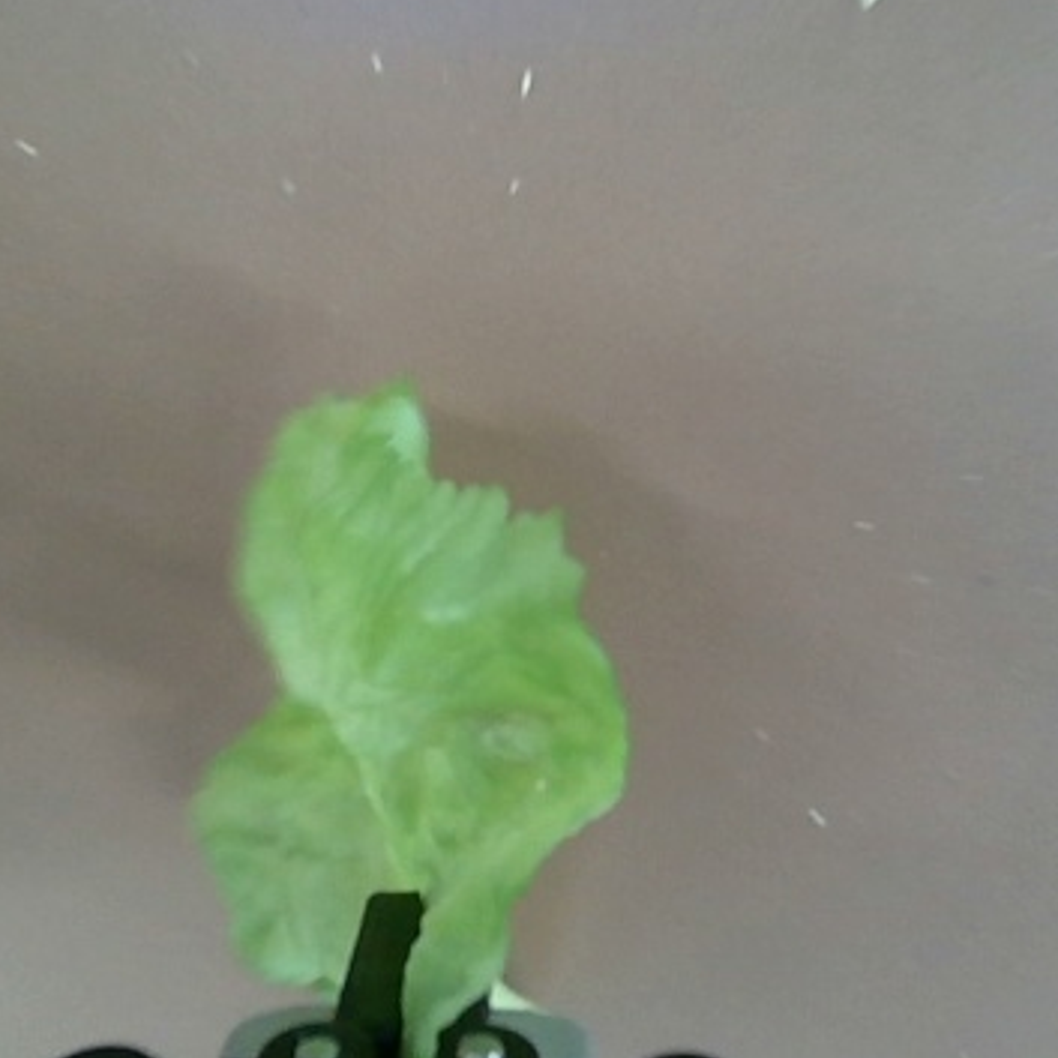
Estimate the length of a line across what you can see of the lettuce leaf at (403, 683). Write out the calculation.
True span ≈ 7.6 cm
Opposite edges: (235, 942), (515, 512)
Span in the image = sqrt((515 - 235)^2 + (942 - 512)^2) = 513 px
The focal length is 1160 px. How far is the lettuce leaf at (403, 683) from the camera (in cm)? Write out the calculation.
Depth = focal length * true span / span in the image = 1160 * 7.6 / 513 = 17.2 cm
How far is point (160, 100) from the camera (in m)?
0.18
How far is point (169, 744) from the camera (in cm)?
23.1
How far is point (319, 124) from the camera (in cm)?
18.3
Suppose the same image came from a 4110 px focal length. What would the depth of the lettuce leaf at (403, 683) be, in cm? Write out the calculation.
Depth = focal length * true span / span in the image = 4110 * 7.6 / 513 = 60.9 cm
